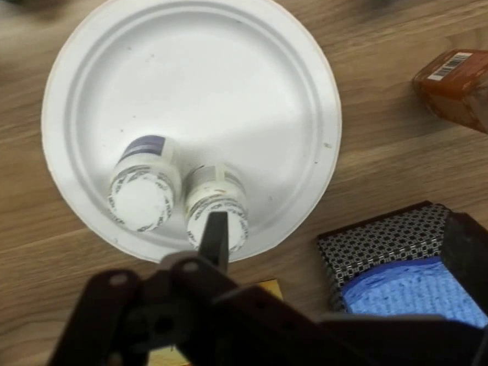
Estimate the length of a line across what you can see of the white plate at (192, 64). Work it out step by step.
Physical size ≈ 21.8 cm
Edge pixels: (41, 122), (340, 116)
Size in pixels = √((340 − 41)² + (122 − 116)²) = 299 px
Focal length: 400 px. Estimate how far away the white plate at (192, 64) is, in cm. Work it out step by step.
Depth = focal length × physical size ÷ size in pixels = 400 × 21.8 ÷ 299 = 29.2 cm
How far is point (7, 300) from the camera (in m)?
0.345
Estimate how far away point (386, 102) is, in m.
0.335
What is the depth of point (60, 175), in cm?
29.7
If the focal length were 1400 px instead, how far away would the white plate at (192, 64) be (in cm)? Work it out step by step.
Depth = focal length × physical size ÷ size in pixels = 1400 × 21.8 ÷ 299 = 102.1 cm
